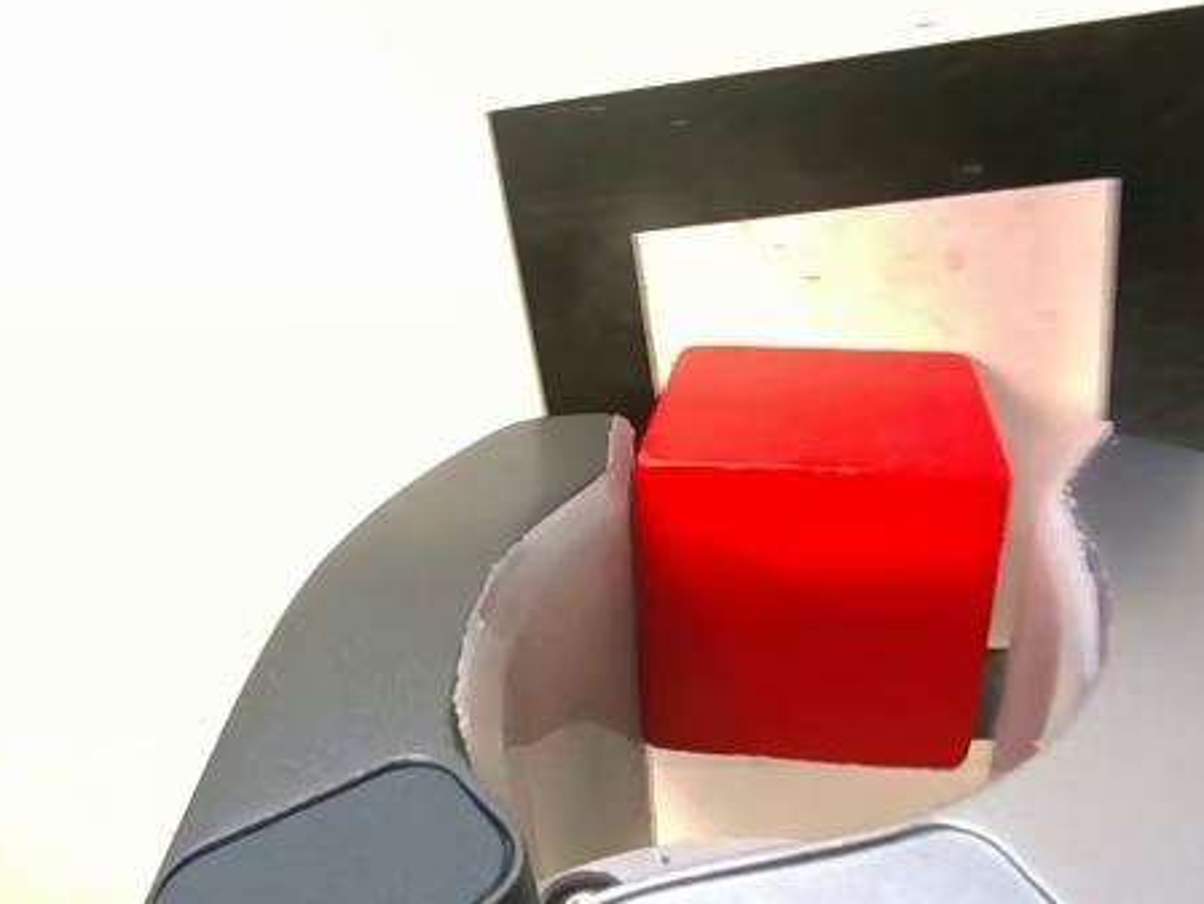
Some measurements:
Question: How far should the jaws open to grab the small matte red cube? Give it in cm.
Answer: Approximately 3.9 centimetres

